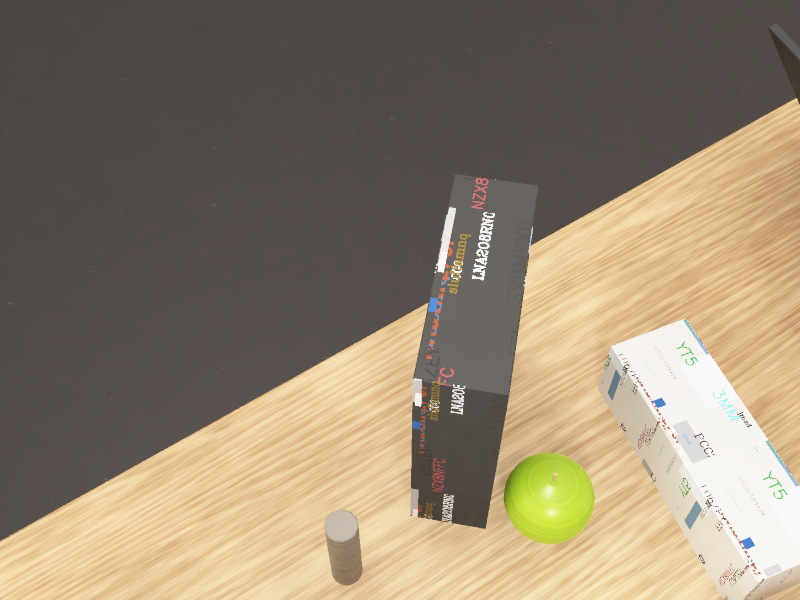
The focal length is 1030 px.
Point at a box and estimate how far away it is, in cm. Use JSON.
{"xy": [469, 349], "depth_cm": 62.4}
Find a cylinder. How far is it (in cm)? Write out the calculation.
Location: (344, 546)
Opposite edges: (328, 548), (359, 546)
Span in the image = sqrt((359 - 328)**2 + (548 - 546)**2) = 31 px
Actual span ~ 2.1 cm
Depth = focal length * actual span / span in the image = 1030 * 2.1 / 31 = 69.8 cm
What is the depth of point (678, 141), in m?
1.945
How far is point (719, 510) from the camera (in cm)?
71.7
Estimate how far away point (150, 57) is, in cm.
207.7
